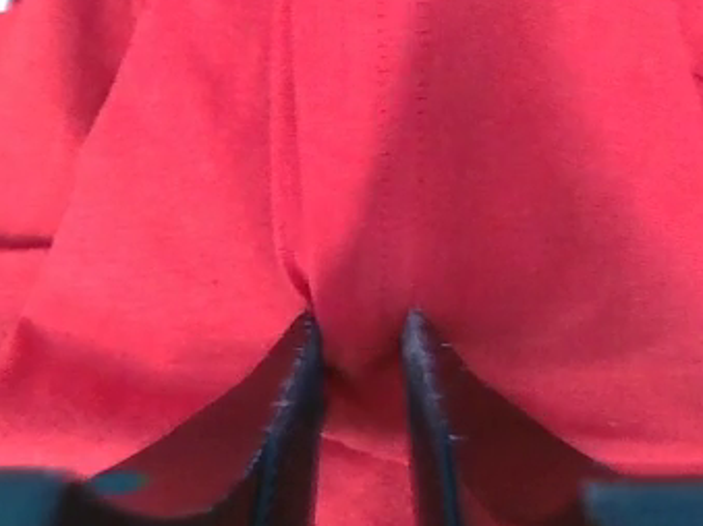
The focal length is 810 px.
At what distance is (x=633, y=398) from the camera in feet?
0.472

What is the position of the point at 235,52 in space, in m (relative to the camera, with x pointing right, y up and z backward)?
(-0.020, 0.037, -0.140)

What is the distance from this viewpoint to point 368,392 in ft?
0.502

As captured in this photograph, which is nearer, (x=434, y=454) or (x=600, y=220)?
(x=434, y=454)

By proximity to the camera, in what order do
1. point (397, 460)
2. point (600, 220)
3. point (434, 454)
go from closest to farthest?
point (434, 454)
point (600, 220)
point (397, 460)

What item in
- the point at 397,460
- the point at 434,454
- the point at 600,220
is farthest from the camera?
the point at 397,460

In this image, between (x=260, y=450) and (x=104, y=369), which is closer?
(x=260, y=450)

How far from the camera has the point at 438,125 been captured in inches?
5.39

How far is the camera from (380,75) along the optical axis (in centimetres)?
13.3

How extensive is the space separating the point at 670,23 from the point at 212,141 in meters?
0.080

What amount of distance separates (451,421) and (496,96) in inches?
2.43

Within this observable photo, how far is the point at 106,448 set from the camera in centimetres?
15.4

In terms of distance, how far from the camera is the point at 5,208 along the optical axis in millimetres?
154

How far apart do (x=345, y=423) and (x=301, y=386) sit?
0.046 m

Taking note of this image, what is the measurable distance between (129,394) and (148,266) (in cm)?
2.8

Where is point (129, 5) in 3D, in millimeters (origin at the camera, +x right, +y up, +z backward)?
(-40, 46, -142)

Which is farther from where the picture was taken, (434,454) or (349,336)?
(349,336)

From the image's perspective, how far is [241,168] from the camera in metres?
0.143

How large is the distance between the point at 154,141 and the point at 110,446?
0.058 m

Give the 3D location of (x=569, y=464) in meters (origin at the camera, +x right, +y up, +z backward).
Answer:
(0.022, -0.021, -0.082)

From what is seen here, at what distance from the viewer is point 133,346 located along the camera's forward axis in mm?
156

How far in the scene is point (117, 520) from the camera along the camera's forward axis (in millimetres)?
40

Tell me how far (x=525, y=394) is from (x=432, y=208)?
38 mm
